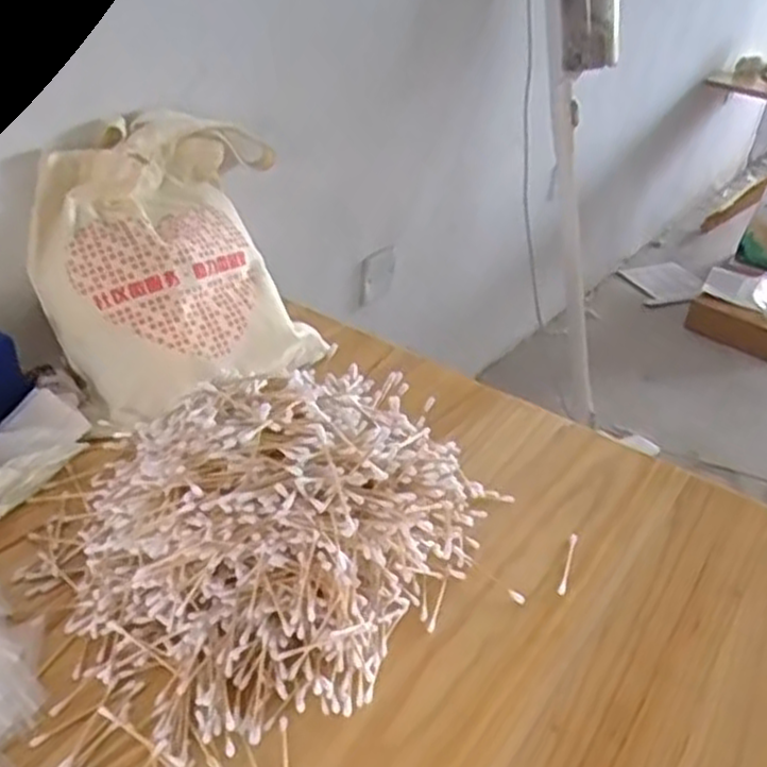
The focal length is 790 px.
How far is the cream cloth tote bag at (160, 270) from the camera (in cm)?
84.1
